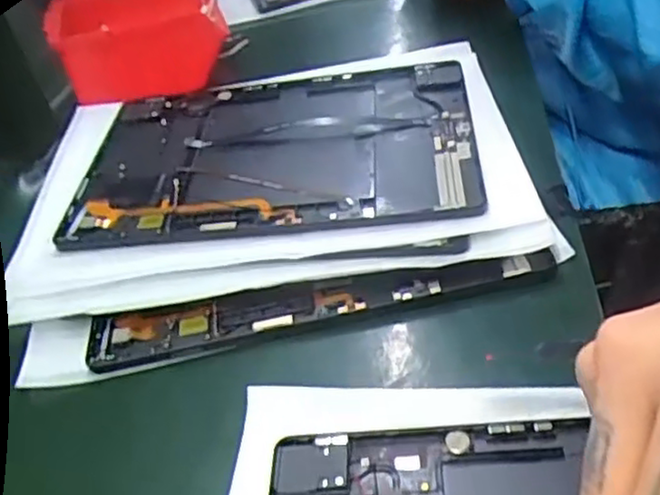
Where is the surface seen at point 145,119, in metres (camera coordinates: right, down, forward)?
(-0.122, -0.085, 0.460)

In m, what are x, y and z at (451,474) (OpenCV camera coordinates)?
(0.047, 0.087, 0.268)

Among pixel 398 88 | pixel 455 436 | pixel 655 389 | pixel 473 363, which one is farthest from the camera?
pixel 398 88

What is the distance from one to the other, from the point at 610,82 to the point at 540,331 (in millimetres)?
300

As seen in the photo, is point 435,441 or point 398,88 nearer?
point 435,441

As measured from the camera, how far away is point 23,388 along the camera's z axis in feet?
1.078

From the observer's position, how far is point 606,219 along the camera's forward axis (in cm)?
60.4

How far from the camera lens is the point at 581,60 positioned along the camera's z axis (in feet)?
1.750

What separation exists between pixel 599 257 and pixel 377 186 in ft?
1.007

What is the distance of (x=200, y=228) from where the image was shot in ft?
1.208

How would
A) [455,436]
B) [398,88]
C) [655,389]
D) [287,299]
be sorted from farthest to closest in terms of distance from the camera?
[398,88]
[287,299]
[455,436]
[655,389]

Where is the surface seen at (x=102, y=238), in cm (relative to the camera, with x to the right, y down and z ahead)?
(-12.1, -0.5, 37.2)

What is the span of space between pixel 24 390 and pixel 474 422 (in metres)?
0.208

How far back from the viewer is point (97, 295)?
350 mm

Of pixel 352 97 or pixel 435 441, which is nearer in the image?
pixel 435 441

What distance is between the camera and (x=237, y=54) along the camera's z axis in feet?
2.031

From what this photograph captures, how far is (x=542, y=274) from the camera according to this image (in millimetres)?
339

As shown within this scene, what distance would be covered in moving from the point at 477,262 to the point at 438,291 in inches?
0.93

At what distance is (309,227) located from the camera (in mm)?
362

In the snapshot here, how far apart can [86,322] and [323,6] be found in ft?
1.408

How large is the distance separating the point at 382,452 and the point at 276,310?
0.323 feet

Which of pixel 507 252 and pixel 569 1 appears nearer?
pixel 507 252

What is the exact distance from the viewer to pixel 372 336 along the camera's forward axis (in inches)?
13.02
